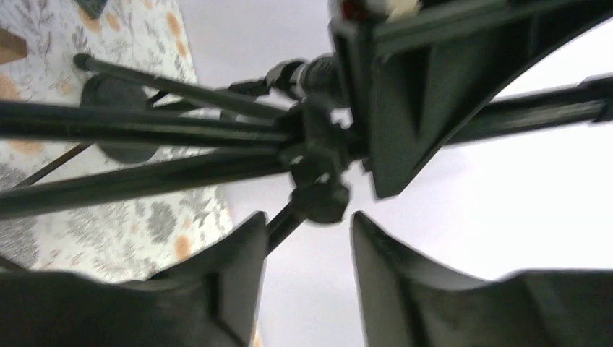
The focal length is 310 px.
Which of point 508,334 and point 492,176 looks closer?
point 508,334

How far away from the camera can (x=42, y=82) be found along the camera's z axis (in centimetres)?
29.4

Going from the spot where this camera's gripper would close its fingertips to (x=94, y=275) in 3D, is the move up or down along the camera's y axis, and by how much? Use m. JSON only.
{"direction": "down", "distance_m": 0.081}

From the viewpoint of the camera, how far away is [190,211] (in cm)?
50.6

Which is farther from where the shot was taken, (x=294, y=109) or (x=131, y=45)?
(x=131, y=45)

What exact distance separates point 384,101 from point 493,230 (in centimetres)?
57.6

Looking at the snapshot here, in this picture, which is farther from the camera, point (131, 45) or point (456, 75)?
point (131, 45)

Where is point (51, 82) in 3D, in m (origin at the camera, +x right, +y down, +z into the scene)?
(-0.253, -0.093, 0.304)

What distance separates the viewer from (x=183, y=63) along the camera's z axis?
0.559 m

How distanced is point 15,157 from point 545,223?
756mm

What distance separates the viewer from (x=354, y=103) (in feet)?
0.465

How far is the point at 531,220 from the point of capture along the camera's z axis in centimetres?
57.2

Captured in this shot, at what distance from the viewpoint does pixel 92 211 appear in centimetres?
32.4

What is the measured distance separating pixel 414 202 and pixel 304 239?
0.230 m

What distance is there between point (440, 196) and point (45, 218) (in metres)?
0.575

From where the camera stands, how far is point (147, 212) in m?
0.406

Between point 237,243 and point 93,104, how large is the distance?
0.334 metres

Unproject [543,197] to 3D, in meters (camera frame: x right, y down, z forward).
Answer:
(0.427, 0.038, 0.563)

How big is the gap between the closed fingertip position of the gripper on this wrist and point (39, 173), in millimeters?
274

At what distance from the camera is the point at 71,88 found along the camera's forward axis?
324 millimetres

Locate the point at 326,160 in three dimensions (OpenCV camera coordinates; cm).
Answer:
(0.7, -0.7, 12.7)

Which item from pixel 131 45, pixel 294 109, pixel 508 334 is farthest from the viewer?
pixel 131 45

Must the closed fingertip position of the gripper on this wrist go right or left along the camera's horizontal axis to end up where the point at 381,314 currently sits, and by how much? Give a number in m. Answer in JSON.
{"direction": "right", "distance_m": 0.020}

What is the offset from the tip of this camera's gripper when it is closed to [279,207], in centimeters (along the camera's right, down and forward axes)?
(-6.0, 4.4, 48.7)

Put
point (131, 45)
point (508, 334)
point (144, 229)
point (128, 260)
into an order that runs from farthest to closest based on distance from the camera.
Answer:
point (131, 45) → point (144, 229) → point (128, 260) → point (508, 334)

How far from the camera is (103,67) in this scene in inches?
13.41

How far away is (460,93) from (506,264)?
598mm
